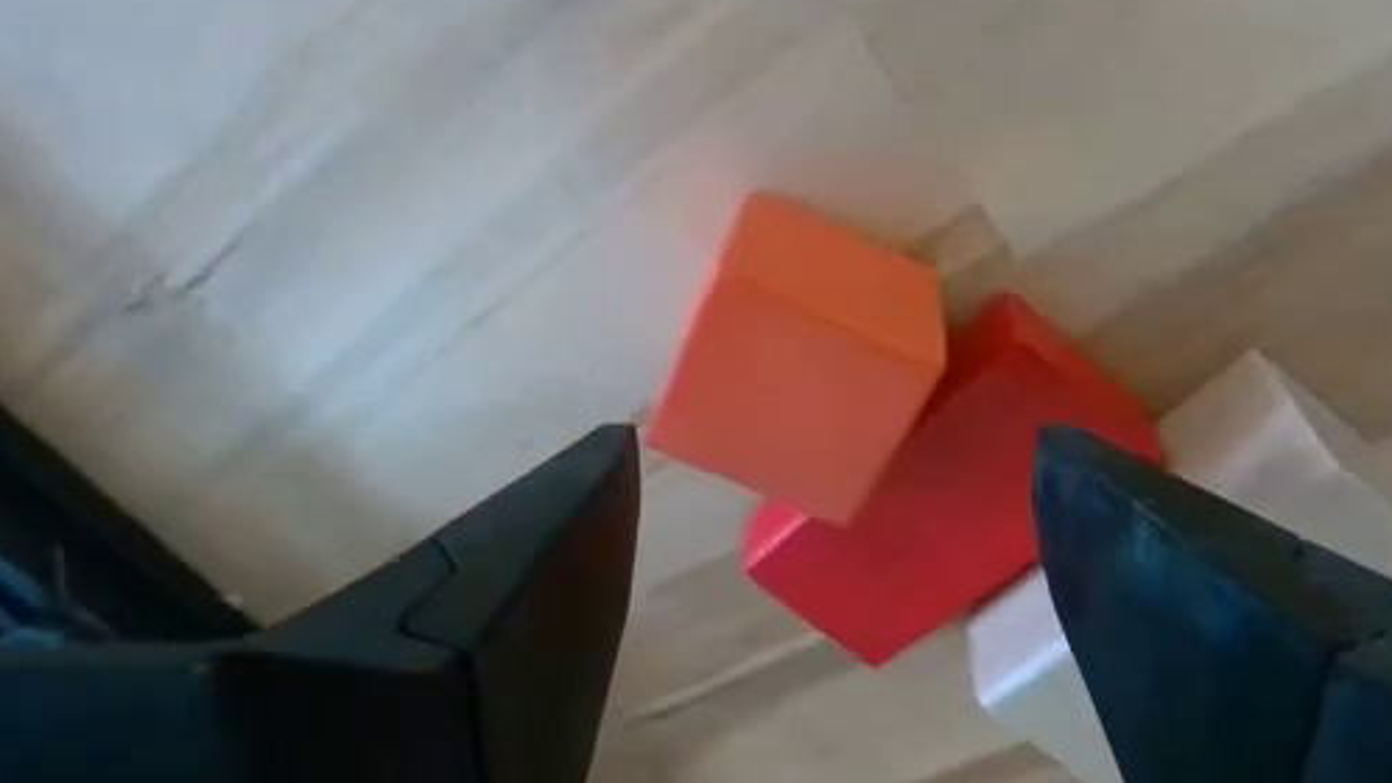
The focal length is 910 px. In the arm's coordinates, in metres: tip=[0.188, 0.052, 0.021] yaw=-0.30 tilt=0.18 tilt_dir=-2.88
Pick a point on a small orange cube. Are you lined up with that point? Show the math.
Small orange cube: at (800, 356)
Going straight down, the gripper lands at: (852, 426)
Offset right in the picture ≈ -0.006 m
Offset up in the picture ≈ 0.011 m
Picture right, in the arm's axes = (cos(yaw), sin(yaw)) = (cos(-0.30), sin(-0.30)) = (0.955, -0.296)
Picture up, in the arm's axes = (-sin(yaw), cos(yaw)) = (0.296, 0.955)
Move = offset right × picture right + offset up × picture up = -0.006 × (0.955, -0.296) + 0.011 × (0.296, 0.955) = (-0.002, 0.012) m
New position = tip + move = (0.188, 0.052) + (-0.002, 0.012) = (0.186, 0.064) m
Distance to move = √((-0.002)² + 0.012²) = 0.012 m
Lined up (within 0.02 m)? 0.012 < 0.02, so yes
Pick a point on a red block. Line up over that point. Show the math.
Red block: at (951, 513)
Going straight down, the gripper lands at: (852, 426)
Offset right in the picture ≈ 0.015 m
Offset up in the picture ≈ -0.022 m
Picture right, in the arm's axes = (cos(yaw), sin(yaw)) = (cos(-0.30), sin(-0.30)) = (0.955, -0.296)
Picture up, in the arm's axes = (-sin(yaw), cos(yaw)) = (0.296, 0.955)
Move = offset right × picture right + offset up × picture up = 0.015 × (0.955, -0.296) + (-0.022) × (0.296, 0.955) = (0.008, -0.025) m
New position = tip + move = (0.188, 0.052) + (0.008, -0.025) = (0.196, 0.027) m
Distance to move = √(0.008² + (-0.025)²) = 0.026 m
Lined up already (within 0.02 m)? 0.026 ≥ 0.02, so no
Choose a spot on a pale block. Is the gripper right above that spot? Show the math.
Pale block: at (1289, 471)
Going straight down, the gripper lands at: (852, 426)
Offset right in the picture ≈ 0.055 m
Offset up in the picture ≈ -0.003 m
Picture right, in the arm's axes = (cos(yaw), sin(yaw)) = (cos(-0.30), sin(-0.30)) = (0.955, -0.296)
Picture up, in the arm's axes = (-sin(yaw), cos(yaw)) = (0.296, 0.955)
Move = offset right × picture right + offset up × picture up = 0.055 × (0.955, -0.296) + (-0.003) × (0.296, 0.955) = (0.052, -0.019) m
New position = tip + move = (0.188, 0.052) + (0.052, -0.019) = (0.240, 0.033) m
Distance to move = √(0.052² + (-0.019)²) = 0.055 m
Lined up (within 0.02 m)? 0.055 ≥ 0.02, so no
